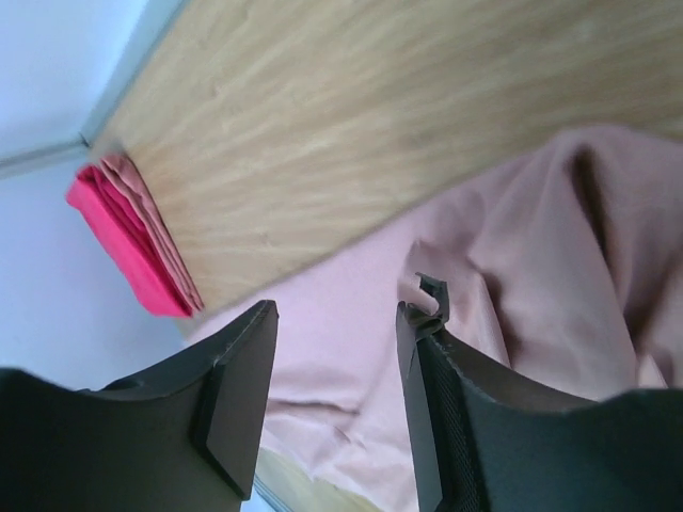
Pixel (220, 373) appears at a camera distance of 8.1 cm.
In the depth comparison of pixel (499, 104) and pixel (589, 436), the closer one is pixel (589, 436).
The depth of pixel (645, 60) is 11.0 cm.
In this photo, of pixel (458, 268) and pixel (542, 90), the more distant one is pixel (458, 268).
